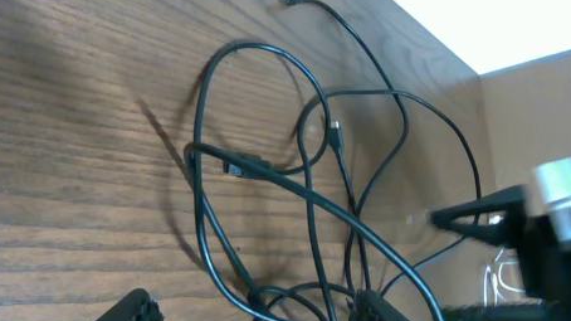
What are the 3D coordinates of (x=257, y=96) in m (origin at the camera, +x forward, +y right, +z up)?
(0.314, -0.022, 0.049)

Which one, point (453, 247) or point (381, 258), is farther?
point (453, 247)

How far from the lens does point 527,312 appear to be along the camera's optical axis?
276mm

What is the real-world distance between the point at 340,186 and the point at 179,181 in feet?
0.619

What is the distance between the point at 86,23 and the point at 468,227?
343 mm

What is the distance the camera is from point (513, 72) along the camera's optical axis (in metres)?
0.937

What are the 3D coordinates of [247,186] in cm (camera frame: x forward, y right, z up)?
(28.8, -2.8, -1.9)

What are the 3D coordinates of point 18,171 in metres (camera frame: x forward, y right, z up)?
(0.171, -0.117, -0.005)

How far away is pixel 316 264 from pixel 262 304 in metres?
0.068

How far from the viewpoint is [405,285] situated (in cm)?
47.4

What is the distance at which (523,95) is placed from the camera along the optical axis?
925mm

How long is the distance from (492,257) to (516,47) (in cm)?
41.5

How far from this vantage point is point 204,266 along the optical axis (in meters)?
0.245

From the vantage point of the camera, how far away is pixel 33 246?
0.170 meters

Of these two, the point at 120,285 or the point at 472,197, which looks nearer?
the point at 120,285

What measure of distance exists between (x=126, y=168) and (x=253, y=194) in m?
0.102

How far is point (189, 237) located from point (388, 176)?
0.980ft

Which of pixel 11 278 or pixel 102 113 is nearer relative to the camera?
pixel 11 278

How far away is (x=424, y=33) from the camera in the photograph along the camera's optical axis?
0.694 metres

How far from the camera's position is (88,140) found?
0.654 ft

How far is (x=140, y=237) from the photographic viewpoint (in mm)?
214

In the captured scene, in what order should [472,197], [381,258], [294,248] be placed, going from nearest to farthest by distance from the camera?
[294,248] < [381,258] < [472,197]

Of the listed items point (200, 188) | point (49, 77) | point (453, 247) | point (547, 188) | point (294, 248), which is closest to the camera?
point (49, 77)
